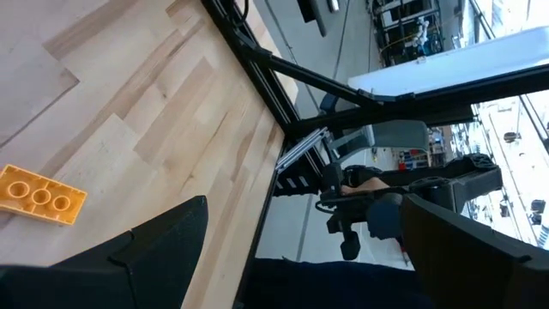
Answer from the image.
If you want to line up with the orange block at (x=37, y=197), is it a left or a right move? Left.
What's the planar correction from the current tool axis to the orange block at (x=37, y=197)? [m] Left by 0.213 metres / down by 0.056 metres.
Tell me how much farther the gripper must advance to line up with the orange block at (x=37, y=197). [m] 0.110 metres.
